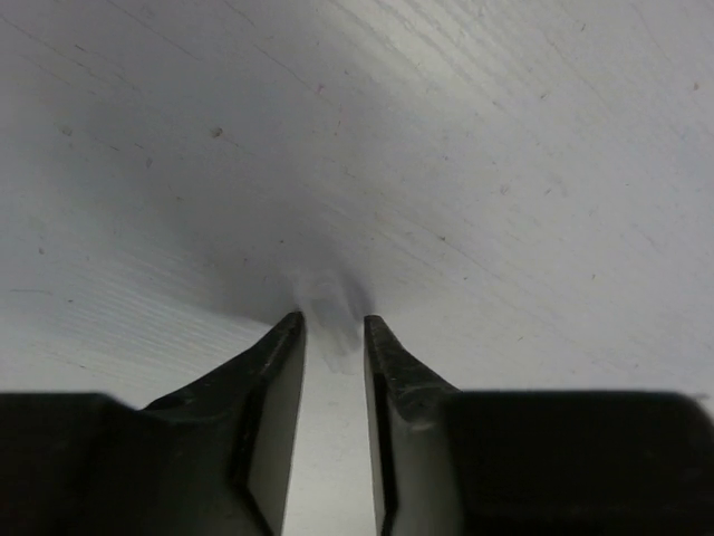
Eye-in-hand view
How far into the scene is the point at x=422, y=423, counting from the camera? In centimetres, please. roughly 4.2 cm
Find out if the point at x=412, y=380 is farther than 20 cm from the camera no
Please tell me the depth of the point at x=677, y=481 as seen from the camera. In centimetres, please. roughly 3.0 cm
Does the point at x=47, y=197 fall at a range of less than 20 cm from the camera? yes
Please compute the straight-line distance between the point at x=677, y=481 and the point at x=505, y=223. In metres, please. roughly 0.114 m
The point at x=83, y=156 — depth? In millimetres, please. roughly 106 mm
